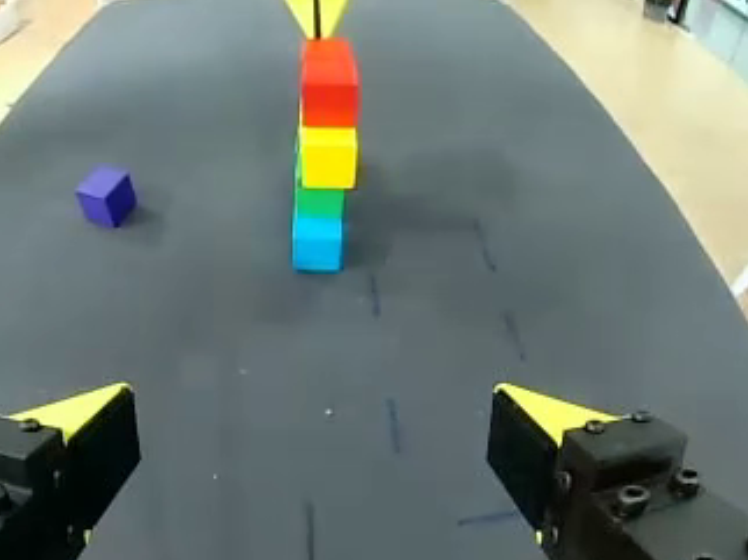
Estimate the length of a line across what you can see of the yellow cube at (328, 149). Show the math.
Real span ≈ 3.4 cm
Endpoints: (328, 128), (328, 189)
Apparent span = 189 − 128 = 61 px
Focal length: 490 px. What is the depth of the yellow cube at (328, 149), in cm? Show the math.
Distance from the camera = focal length × real span ÷ apparent span = 490 × 3.4 ÷ 61 = 27.3 cm
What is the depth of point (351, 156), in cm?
26.7
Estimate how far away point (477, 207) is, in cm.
36.4
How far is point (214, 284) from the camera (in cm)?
30.3
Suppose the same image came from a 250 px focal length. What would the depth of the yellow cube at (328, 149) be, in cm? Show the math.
Distance from the camera = focal length × real span ÷ apparent span = 250 × 3.4 ÷ 61 = 13.9 cm
